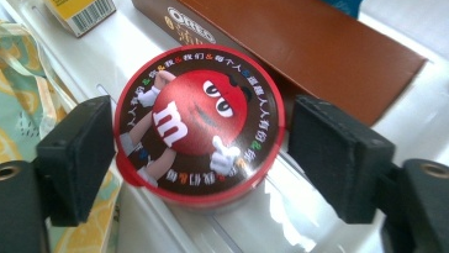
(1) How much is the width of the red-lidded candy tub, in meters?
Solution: 0.059 m.
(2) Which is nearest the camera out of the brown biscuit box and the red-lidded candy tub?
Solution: The red-lidded candy tub.
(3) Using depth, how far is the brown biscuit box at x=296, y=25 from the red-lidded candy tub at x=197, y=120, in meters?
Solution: 0.081 m.
